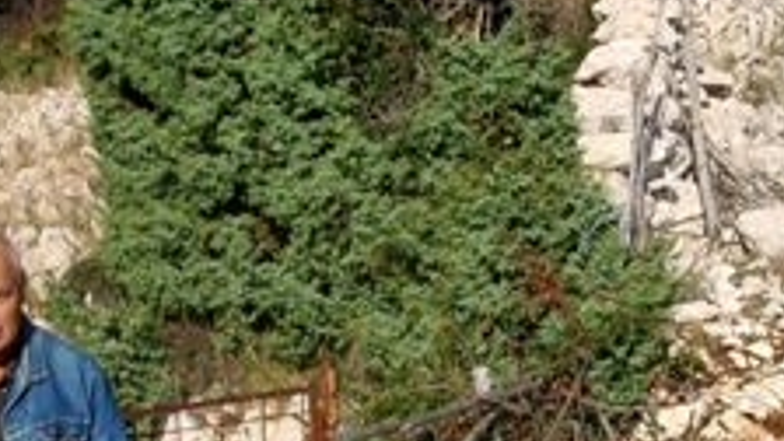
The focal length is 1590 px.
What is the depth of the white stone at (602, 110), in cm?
833.6
